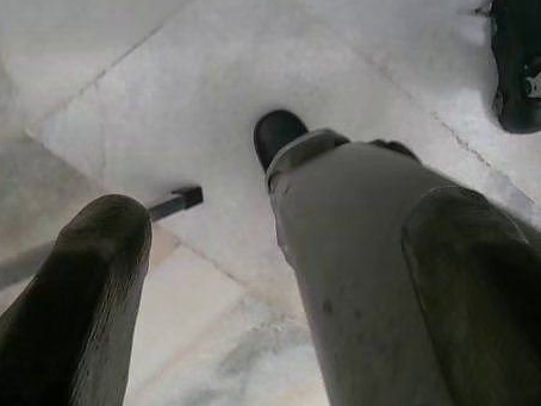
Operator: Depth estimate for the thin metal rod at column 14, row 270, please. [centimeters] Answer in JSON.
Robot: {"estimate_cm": 36.8}
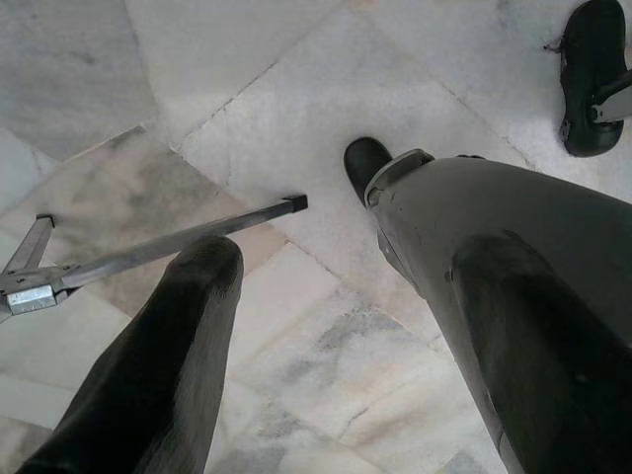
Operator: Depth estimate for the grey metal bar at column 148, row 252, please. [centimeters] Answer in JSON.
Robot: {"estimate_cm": 40.2}
